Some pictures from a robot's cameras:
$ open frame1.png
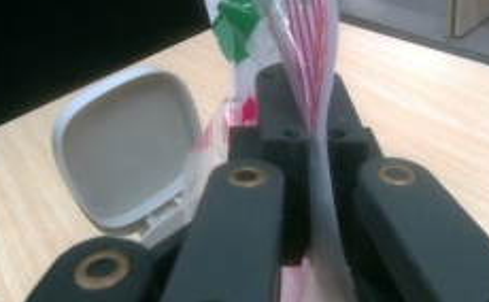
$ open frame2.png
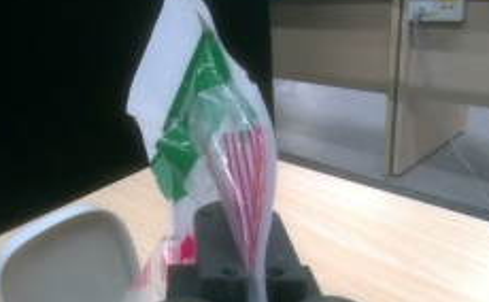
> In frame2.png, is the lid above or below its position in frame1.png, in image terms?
below
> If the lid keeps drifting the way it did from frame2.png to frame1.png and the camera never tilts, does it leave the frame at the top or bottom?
top
